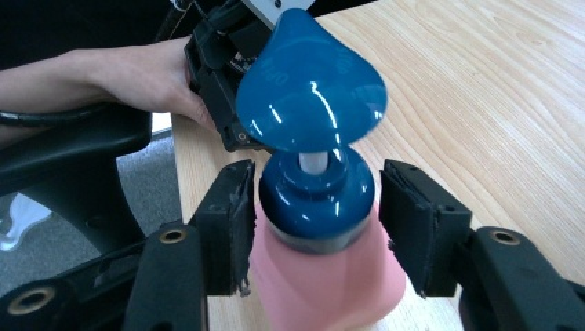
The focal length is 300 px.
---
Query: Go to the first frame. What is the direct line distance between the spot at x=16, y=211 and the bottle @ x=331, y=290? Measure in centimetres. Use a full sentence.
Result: The actual distance between the spot at x=16, y=211 and the bottle @ x=331, y=290 is close to 141.5 centimeters.
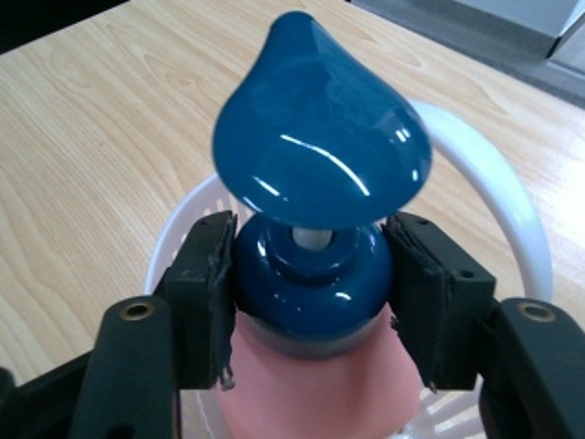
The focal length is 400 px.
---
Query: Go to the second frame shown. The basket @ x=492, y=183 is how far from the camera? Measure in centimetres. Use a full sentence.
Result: The basket @ x=492, y=183 appears at a camera distance of 9.0 centimeters.
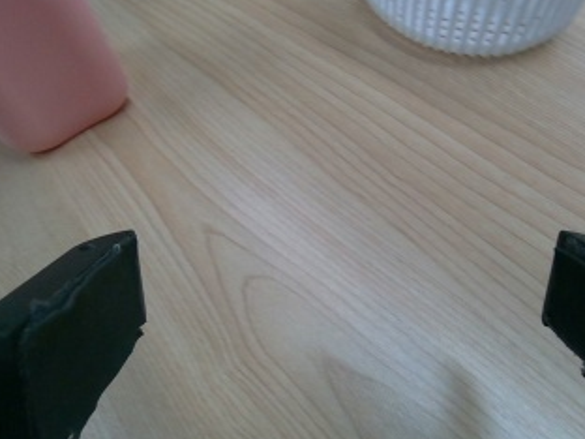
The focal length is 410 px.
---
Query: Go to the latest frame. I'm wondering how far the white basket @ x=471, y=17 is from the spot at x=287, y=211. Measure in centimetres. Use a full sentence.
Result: The segment joining the spot at x=287, y=211 and the white basket @ x=471, y=17 has a length of 12.9 centimeters.
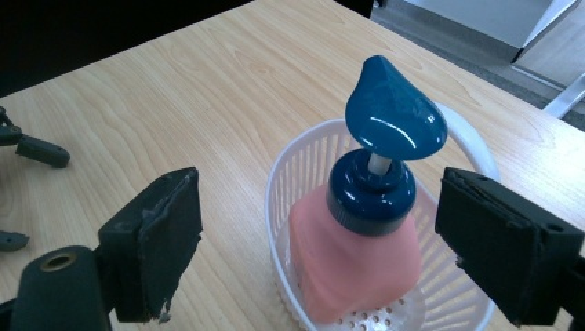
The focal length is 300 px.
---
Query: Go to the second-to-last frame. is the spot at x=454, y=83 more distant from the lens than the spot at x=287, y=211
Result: Yes.
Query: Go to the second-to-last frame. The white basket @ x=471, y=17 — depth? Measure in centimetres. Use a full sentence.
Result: The white basket @ x=471, y=17 is at a depth of 19.1 centimeters.
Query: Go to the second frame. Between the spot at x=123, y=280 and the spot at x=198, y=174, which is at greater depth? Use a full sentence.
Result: Between the spot at x=123, y=280 and the spot at x=198, y=174, the more distant from the lens is the spot at x=198, y=174.
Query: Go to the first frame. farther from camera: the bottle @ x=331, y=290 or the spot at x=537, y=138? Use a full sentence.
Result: For the bottle @ x=331, y=290 versus the spot at x=537, y=138, the deeper object is the spot at x=537, y=138.
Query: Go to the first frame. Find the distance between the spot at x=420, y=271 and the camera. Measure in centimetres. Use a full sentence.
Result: The camera's distance to the spot at x=420, y=271 comes out to 7.8 centimeters.
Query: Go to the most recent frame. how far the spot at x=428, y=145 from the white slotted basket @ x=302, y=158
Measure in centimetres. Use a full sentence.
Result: A string stretched from the spot at x=428, y=145 to the white slotted basket @ x=302, y=158 would measure 11.6 centimeters.
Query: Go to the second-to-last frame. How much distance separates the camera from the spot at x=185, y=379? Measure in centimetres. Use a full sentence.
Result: The camera sees the spot at x=185, y=379 at a depth of 13.8 centimeters.
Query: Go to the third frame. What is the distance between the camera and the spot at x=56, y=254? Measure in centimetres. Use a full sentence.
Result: The spot at x=56, y=254 is at a depth of 17.2 centimeters.
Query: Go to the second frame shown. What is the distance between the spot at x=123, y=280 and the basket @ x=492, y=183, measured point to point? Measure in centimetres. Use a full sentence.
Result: The spot at x=123, y=280 and the basket @ x=492, y=183 sit about 20.7 centimeters from each other.
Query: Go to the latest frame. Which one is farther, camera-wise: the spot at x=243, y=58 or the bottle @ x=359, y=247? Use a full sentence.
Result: Between the bottle @ x=359, y=247 and the spot at x=243, y=58, the one that lies farther from the camera is the spot at x=243, y=58.
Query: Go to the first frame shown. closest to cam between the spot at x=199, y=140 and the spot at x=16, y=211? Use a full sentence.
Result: Looking at the spot at x=199, y=140 and the spot at x=16, y=211, what sits nearer the lens is the spot at x=199, y=140.
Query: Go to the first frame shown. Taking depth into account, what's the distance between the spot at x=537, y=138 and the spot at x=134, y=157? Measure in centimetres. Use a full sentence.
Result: Measured point to point, the spot at x=537, y=138 and the spot at x=134, y=157 are 126.4 centimeters apart.
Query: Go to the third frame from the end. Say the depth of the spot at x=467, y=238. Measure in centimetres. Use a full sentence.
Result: The z-distance from the camera to the spot at x=467, y=238 is 25.1 centimeters.
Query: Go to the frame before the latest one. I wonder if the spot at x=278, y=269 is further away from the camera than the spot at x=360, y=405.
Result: Yes.
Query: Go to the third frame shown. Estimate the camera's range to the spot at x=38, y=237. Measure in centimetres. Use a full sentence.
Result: The camera sees the spot at x=38, y=237 at a depth of 17.8 centimeters.
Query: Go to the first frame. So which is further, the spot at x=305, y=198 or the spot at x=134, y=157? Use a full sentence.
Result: Between the spot at x=305, y=198 and the spot at x=134, y=157, the object deeper in the scene is the spot at x=134, y=157.
